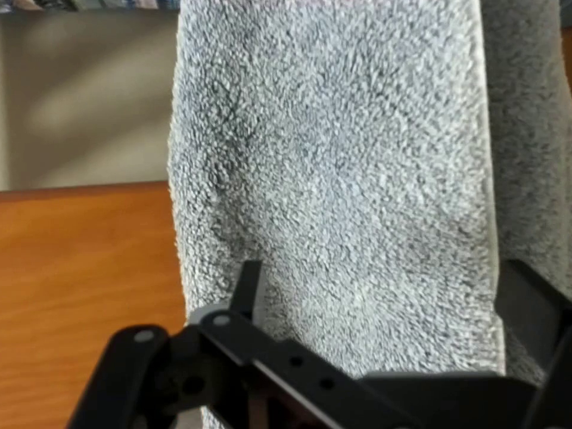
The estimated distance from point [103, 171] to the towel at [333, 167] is 1.383 meters.
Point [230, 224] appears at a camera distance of 0.223 meters.
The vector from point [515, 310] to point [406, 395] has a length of 0.077 meters.
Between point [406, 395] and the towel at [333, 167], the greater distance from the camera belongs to the towel at [333, 167].
